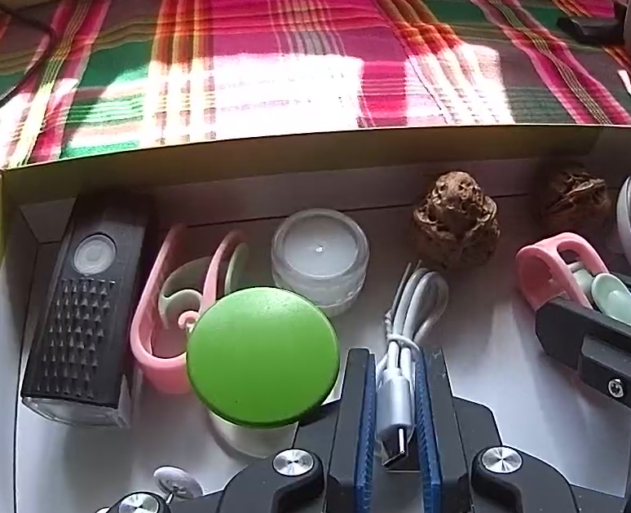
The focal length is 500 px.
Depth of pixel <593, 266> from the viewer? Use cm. About 13.3 centimeters
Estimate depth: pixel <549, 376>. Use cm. About 13.5 centimeters
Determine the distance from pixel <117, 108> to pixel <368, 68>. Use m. About 0.116 meters
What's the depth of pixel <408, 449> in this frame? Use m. About 0.108 meters
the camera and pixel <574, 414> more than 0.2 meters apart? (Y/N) N
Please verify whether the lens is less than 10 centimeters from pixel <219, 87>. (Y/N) N
